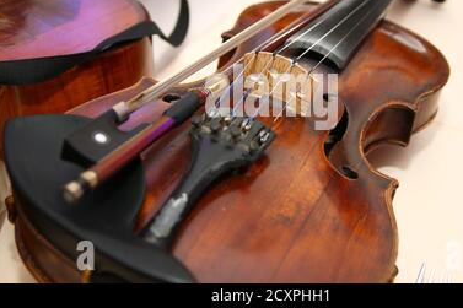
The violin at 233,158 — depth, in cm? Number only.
44.4
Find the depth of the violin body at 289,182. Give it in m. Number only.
0.459
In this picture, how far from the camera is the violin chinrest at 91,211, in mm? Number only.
399
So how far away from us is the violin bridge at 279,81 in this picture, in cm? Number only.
51.0
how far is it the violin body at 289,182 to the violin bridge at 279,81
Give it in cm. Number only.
7.5
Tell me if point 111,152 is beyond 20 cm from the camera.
yes
